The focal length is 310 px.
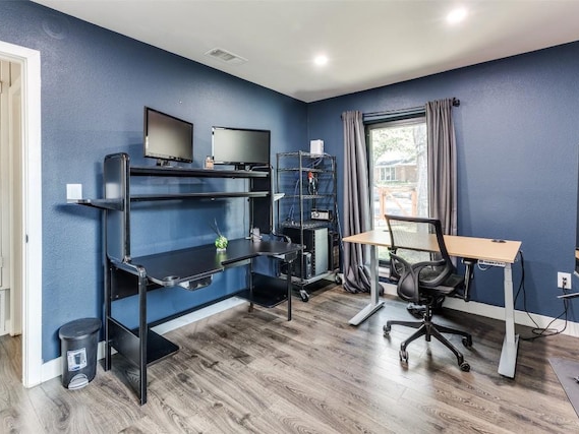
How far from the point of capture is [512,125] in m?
2.96

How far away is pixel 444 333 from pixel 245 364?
5.62 feet

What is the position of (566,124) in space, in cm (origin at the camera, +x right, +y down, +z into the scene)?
(233, -78, 271)

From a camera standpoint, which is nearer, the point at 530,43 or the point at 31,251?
the point at 31,251

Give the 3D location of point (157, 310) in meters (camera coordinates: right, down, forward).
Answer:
(-1.14, 0.81, 2.66)

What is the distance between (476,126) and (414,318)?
6.47 feet

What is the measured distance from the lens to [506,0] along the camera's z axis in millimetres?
2039

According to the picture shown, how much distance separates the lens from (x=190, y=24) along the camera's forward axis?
7.43ft

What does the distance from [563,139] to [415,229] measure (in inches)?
62.8

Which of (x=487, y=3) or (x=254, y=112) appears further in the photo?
(x=254, y=112)

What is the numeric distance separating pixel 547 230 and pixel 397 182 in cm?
150

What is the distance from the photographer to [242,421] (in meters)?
1.71

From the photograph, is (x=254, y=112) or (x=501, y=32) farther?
(x=254, y=112)

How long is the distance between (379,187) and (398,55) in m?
1.56

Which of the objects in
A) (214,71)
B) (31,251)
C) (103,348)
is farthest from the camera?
(214,71)

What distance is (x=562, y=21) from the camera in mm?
2321

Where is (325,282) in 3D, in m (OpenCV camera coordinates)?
(0.47, 0.86, 4.16)

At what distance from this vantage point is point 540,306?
2.86 meters

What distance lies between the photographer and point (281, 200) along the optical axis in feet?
13.0

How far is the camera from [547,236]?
2.81 meters

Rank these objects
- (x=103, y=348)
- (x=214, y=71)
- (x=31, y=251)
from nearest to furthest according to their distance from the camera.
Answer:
(x=31, y=251), (x=103, y=348), (x=214, y=71)

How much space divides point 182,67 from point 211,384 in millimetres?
2598

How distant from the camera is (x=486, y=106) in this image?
307cm
